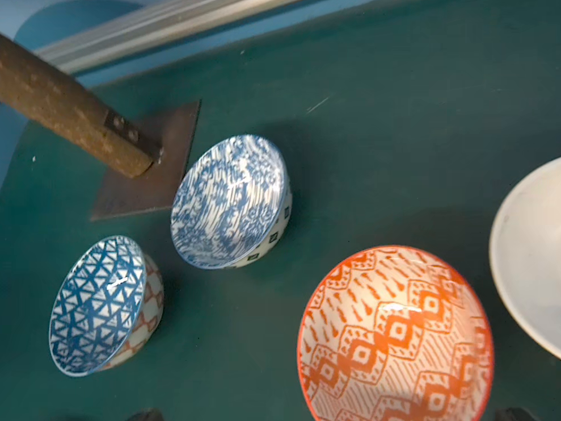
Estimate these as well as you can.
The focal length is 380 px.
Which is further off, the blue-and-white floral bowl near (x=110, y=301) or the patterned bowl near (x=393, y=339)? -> blue-and-white floral bowl
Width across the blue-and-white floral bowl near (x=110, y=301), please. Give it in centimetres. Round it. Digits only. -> 12
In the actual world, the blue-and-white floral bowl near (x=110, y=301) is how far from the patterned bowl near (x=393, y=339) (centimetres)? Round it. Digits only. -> 28
